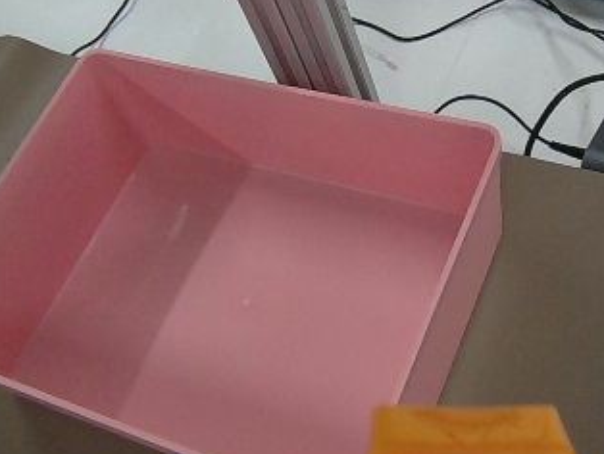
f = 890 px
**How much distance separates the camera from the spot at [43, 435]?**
That's 0.625 metres.

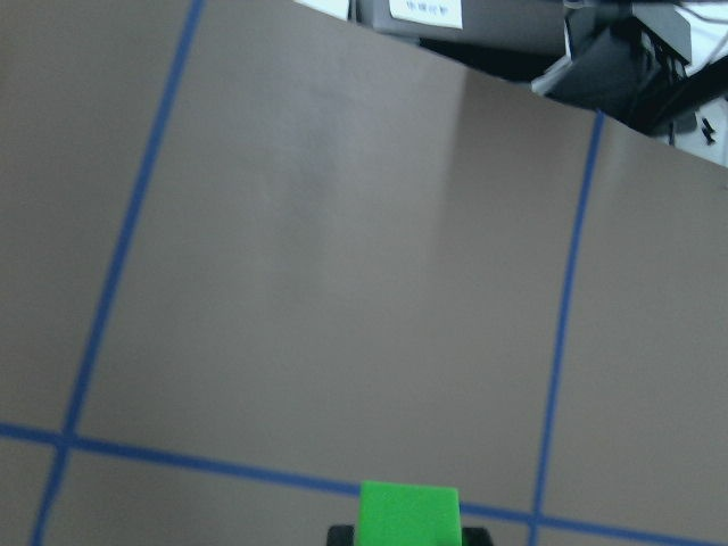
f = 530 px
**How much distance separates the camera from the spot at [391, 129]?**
That's 0.487 metres.

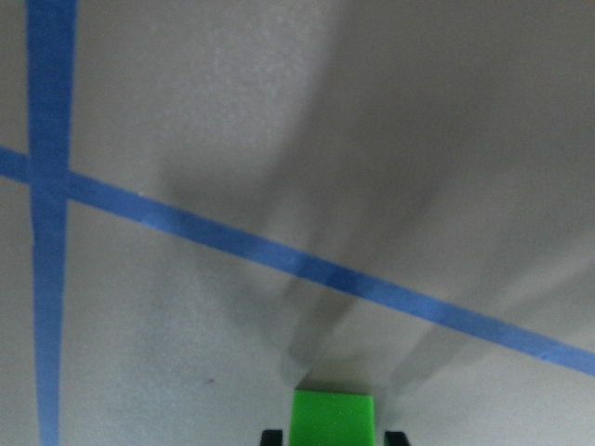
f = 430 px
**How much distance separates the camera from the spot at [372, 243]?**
That's 0.116 metres.

